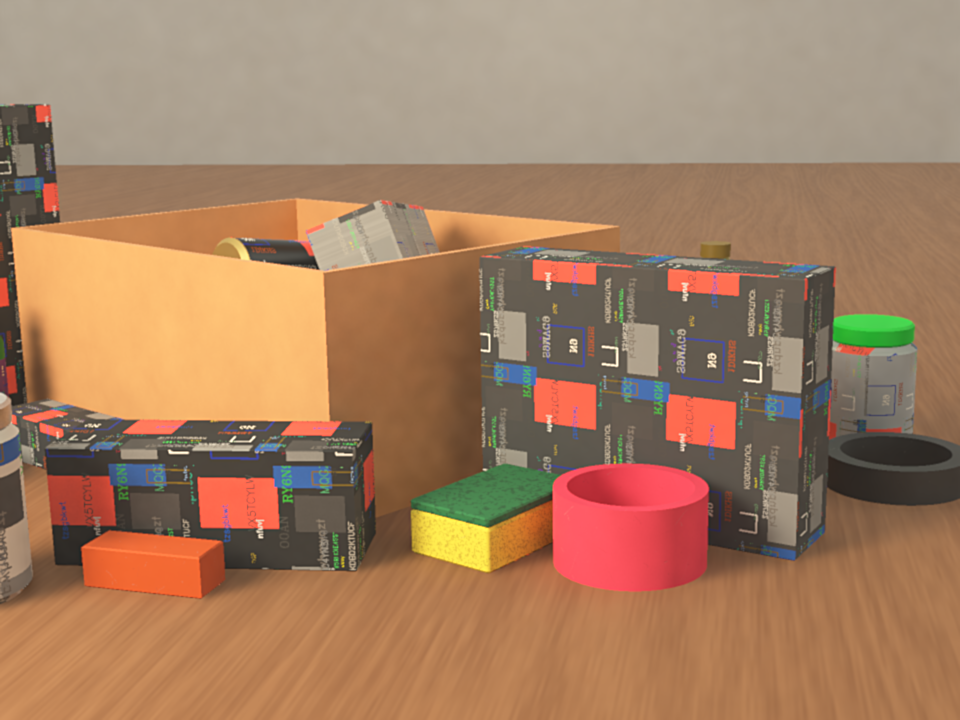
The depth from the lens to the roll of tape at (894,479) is 0.895 m.
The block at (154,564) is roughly 0.034 m across.
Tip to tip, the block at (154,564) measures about 0.083 m.
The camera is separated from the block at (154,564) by 0.763 m.
